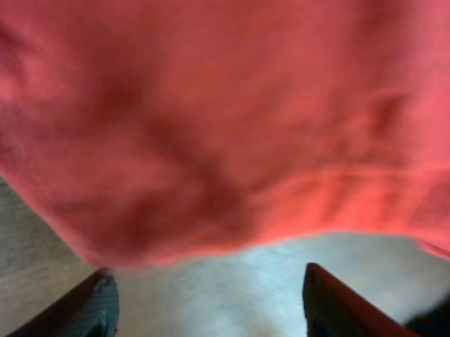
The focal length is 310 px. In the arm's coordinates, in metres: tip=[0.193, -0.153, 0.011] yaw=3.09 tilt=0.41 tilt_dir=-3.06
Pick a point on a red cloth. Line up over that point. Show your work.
Red cloth: at (199, 127)
Spot straight below the gripper: (182, 235)
Gap right in the image ≈ 0.008 m
Gap up in the image ≈ 0.040 m
Image right, in the arm's axes = (cos(yaw), sin(yaw)) = (cos(3.09), sin(3.09)) = (-0.999, 0.052)
Image up, in the arm's axes = (-sin(yaw), cos(yaw)) = (-0.052, -0.999)
Move = gap right · image right + gap up · image up = 0.008 · (-0.999, 0.052) + 0.040 · (-0.052, -0.999) = (-0.010, -0.040) m
Goal = tip + move = (0.193, -0.153) + (-0.010, -0.040) = (0.183, -0.193) m
Length of the move = √((-0.010)² + (-0.040)²) = 0.041 m
Lined up to begin with (within 0.02 m)? 0.041 ≥ 0.02, so no
